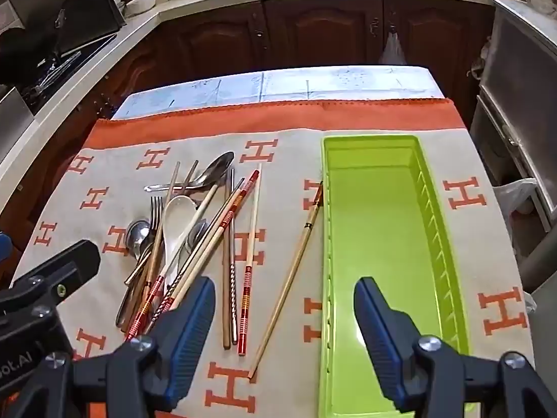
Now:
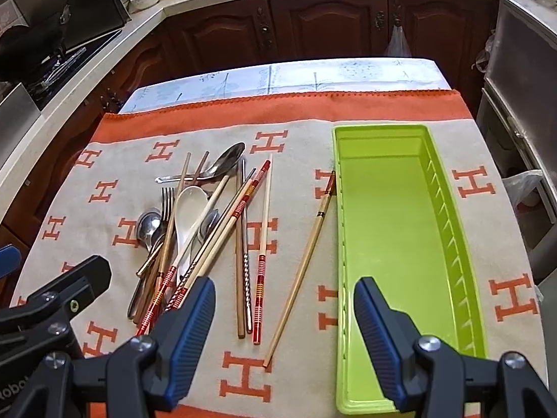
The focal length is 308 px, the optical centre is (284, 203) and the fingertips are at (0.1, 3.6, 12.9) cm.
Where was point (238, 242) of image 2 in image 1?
[225, 253]
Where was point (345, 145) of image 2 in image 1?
[334, 156]
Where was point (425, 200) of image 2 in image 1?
[415, 212]
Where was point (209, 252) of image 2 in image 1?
[197, 262]
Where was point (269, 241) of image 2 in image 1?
[256, 252]
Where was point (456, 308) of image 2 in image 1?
[443, 323]
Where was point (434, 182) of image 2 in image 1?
[423, 193]
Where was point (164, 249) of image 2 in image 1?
[152, 257]
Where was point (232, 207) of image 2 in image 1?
[220, 217]
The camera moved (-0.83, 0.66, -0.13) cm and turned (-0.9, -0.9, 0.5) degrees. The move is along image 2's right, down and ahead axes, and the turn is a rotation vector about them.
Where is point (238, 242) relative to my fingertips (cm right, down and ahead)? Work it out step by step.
Same point in image 1: (225, 253)
Lens distortion: small
Corrected for the turn = (225, 253) rotated by (0.9, 0.9, -0.5) degrees = (231, 248)
Parallax in x = 231 - 238 = -7 px, too small to triangulate
Depth ≈ 32.4 cm
Right of the camera ≈ -4.9 cm
Down from the camera ≈ 4.3 cm
From the fingertips = (right, down, depth) - fingertips = (-4.9, 4.3, 32.4) - (0.1, 3.6, 12.9) = (-5.0, 0.7, 19.5) cm
Would closing now pinch that exact spot? no
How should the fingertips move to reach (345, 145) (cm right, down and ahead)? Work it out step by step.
Same point in image 1: (334, 156)
Lens distortion: small
Corrected for the turn = (334, 156) rotated by (0.9, 0.9, -0.5) degrees = (339, 150)
Parallax in x = 339 - 345 = -6 px, too small to triangulate
Depth ≈ 36.6 cm
Right of the camera ≈ 7.5 cm
Down from the camera ≈ -7.0 cm
From the fingertips = (right, down, depth) - fingertips = (7.5, -7.0, 36.6) - (0.1, 3.6, 12.9) = (7.4, -10.6, 23.7) cm
Would closing now pinch that exact spot? no
